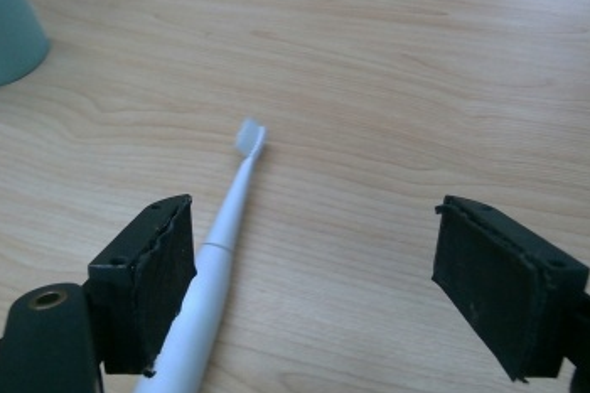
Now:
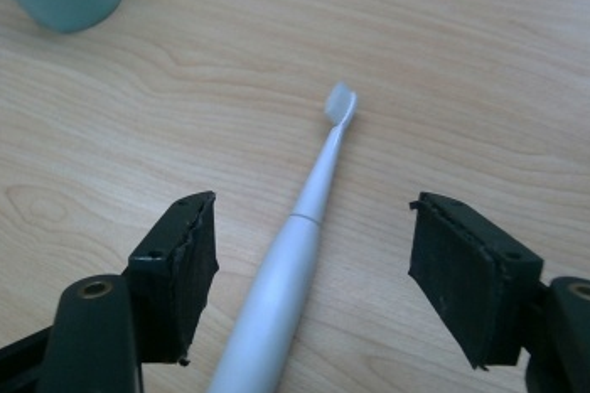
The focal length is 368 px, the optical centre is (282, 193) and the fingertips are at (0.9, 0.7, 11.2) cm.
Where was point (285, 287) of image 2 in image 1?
[198, 314]
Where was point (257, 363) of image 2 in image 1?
[168, 391]
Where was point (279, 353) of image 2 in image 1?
[193, 380]
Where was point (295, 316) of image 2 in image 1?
[210, 341]
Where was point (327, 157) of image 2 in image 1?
[238, 187]
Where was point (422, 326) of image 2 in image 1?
[332, 338]
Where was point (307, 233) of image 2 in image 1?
[220, 260]
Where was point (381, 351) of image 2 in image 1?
[295, 367]
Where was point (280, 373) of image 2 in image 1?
out of view
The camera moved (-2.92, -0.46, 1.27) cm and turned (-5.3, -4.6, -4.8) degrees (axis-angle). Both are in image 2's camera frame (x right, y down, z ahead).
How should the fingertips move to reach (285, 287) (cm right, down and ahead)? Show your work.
Same point in image 1: (198, 314)
Lens distortion: small
Corrected for the turn = (198, 314) rotated by (5.3, 4.6, 4.8) degrees = (222, 270)
Shift in x = 222 - 285 = -63 px
Pixels from centre = 222 - 282 = -60 px
Depth = (focal length * move right - pixels from centre * move ahead) / shift = (368 * (-2.92) - (-60) * 1.27) / (-63) = (-1074.56 - (-76.2)) / (-63) = -998.36 / (-63) = 15.8 cm
Right of the camera = (x - centre x) * depth / focal length = (285 - 282) * 15.8 / 368 = 0.1 cm
Down from the camera = (y - centre y) * depth / focal length = (287 - 193) * 15.8 / 368 = 4.0 cm
Offset = (right, down, depth) - fingertips = (0.1, 4.0, 15.8) - (0.9, 0.7, 11.2) = (-0.8, 3.3, 4.6) cm
Between the fingers? no
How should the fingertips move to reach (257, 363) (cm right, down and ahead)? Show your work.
Same point in image 1: (168, 391)
Lens distortion: small
Corrected for the turn = (168, 391) rotated by (5.3, 4.6, 4.8) degrees = (190, 337)
Shift in x = 190 - 257 = -67 px
Pixels from centre = 190 - 282 = -92 px
Depth = (focal length * move right - pixels from centre * move ahead) / shift = (368 * (-2.92) - (-92) * 1.27) / (-67) = (-1074.56 - (-116.84)) / (-67) = -957.72 / (-67) = 14.3 cm
Right of the camera = (x - centre x) * depth / focal length = (257 - 282) * 14.3 / 368 = -1.0 cm
Down from the camera = (y - centre y) * depth / focal length = (363 - 193) * 14.3 / 368 = 6.6 cm
Offset = (right, down, depth) - fingertips = (-1.0, 6.6, 14.3) - (0.9, 0.7, 11.2) = (-1.9, 5.9, 3.1) cm
Between the fingers? no
